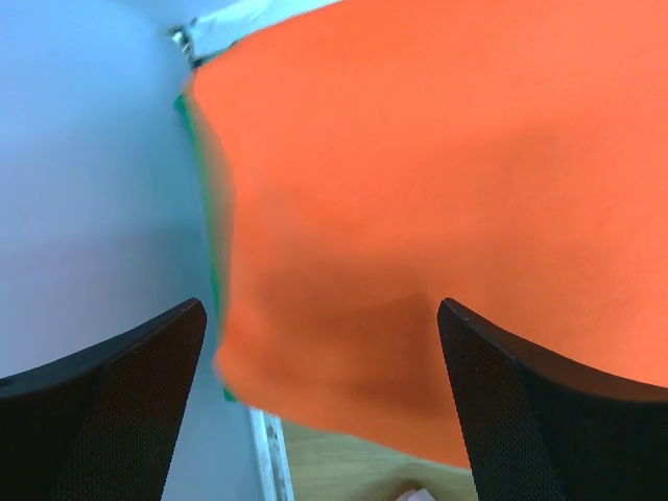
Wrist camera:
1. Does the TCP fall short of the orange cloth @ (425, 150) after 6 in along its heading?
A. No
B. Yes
A.
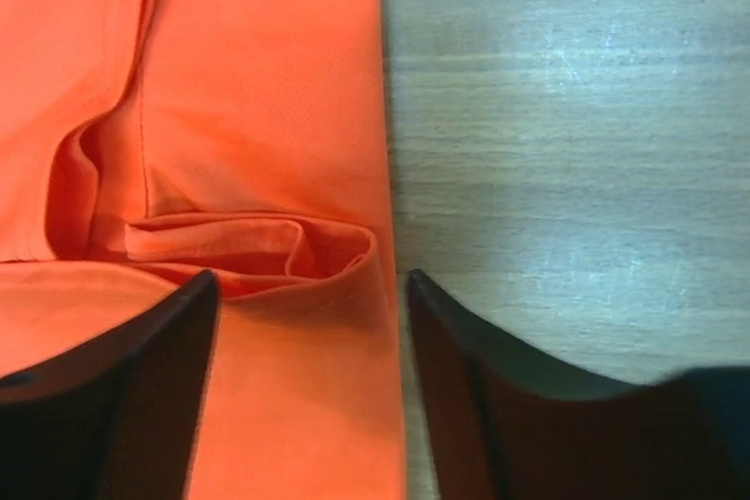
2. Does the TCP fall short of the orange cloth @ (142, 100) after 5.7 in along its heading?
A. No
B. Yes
A.
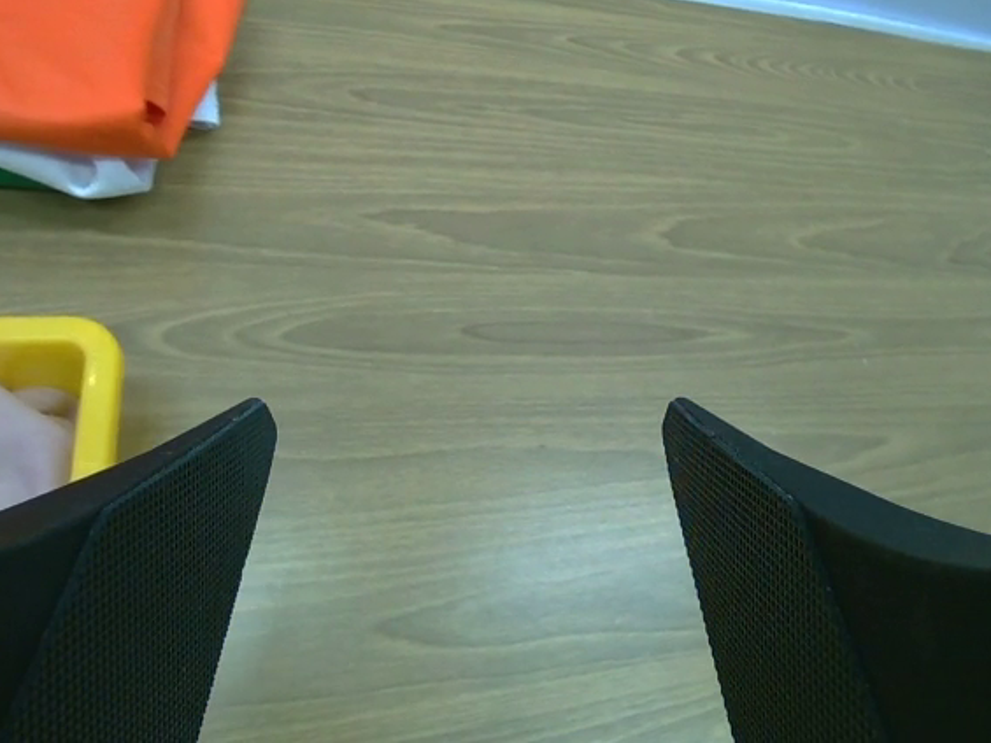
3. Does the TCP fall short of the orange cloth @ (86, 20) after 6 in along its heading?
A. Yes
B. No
A.
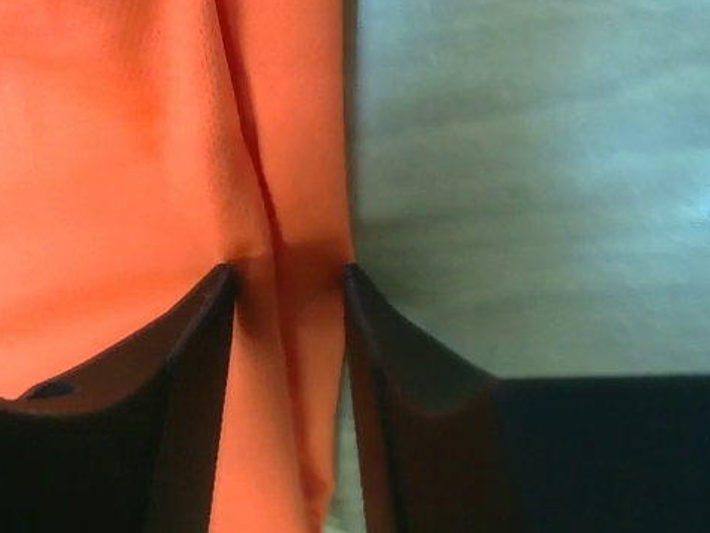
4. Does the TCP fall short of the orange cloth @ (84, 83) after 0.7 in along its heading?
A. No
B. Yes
B.
